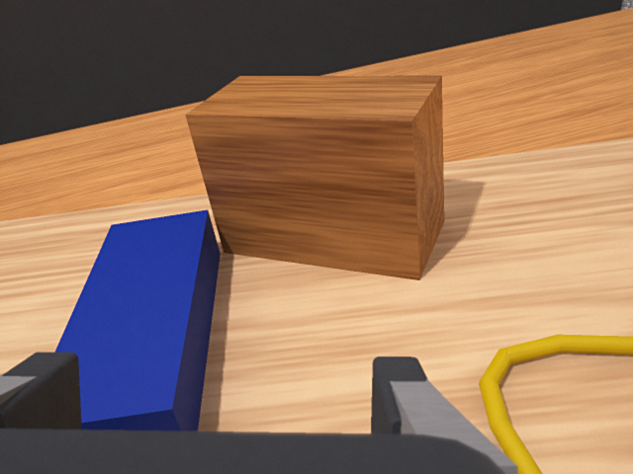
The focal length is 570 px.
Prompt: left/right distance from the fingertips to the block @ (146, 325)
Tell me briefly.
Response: Probably 38 millimeters left.

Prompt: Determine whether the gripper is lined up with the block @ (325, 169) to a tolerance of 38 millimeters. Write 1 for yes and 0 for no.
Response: 0

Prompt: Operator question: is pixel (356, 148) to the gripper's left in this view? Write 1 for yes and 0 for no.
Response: 0

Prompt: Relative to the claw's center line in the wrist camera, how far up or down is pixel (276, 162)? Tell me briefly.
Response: Approximately 51 millimeters up.

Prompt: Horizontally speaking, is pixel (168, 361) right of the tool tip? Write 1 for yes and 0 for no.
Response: 0

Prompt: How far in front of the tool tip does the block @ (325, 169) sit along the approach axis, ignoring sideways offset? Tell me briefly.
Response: Still 101 millimeters.

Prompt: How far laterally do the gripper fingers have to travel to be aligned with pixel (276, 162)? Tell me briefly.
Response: About 3 millimeters right, I think.

